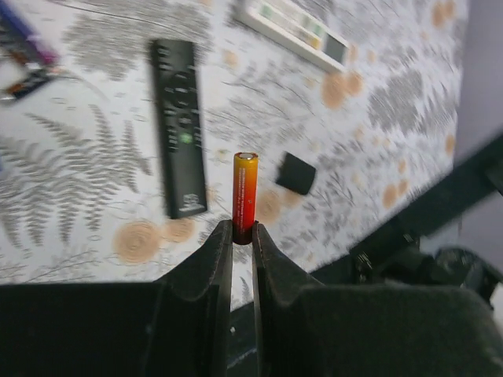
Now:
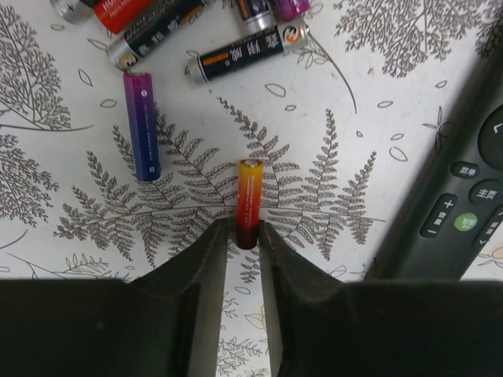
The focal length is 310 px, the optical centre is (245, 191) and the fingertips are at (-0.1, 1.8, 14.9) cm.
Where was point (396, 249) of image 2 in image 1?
[166, 167]
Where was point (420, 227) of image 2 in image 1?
[167, 148]
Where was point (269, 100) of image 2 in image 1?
[57, 106]
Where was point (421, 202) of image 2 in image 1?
[163, 136]
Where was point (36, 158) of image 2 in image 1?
out of view
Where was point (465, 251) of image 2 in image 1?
[196, 153]
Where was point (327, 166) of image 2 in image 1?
[106, 134]
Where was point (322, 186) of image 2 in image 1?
[109, 147]
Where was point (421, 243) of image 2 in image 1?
[174, 157]
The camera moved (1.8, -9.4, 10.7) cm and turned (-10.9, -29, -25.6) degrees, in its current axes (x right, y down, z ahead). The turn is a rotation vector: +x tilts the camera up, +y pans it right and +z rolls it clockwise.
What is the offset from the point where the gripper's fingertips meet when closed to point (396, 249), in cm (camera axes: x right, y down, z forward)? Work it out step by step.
Match in image 1: (166, 167)
Lens distortion: small
With the camera's turn undone = (166, 167) rotated by (10.9, 29, 25.6) degrees = (355, 109)
Disparity in y = 109 - 249 = -140 px
Pixels from centre = 109 - 191 = -82 px
Depth = (focal length × move down - pixels from centre × move ahead) / disparity = (310 × (-9.4) - (-82) × 10.7) / (-140) = (-2914 - (-877.4)) / (-140) = -2036.6 / (-140) = 14.5 cm
Right of the camera = (x - centre x) × depth / focal length = (396 - 245) × 14.5 / 310 = 7.1 cm
Down from the camera = (y - centre y) × depth / focal length = (249 - 191) × 14.5 / 310 = 2.7 cm
Offset = (right, down, depth) - fingertips = (7.1, 2.7, 14.5) - (-0.1, 1.8, 14.9) = (7.2, 0.9, -0.4) cm
Would closing now pinch that exact spot? no
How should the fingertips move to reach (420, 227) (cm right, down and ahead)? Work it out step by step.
Match in image 1: (167, 148)
Lens distortion: small
With the camera's turn undone = (167, 148) rotated by (10.9, 29, 25.6) degrees = (366, 89)
Disparity in y = 89 - 227 = -138 px
Pixels from centre = 89 - 191 = -102 px
Depth = (focal length × move down - pixels from centre × move ahead) / disparity = (310 × (-9.4) - (-102) × 10.7) / (-138) = (-2914 - (-1091.4)) / (-138) = -1822.6 / (-138) = 13.2 cm
Right of the camera ≈ 7.6 cm
Down from the camera ≈ 1.6 cm
Offset = (right, down, depth) - fingertips = (7.6, 1.6, 13.2) - (-0.1, 1.8, 14.9) = (7.7, -0.2, -1.7) cm
Would closing now pinch that exact spot? no
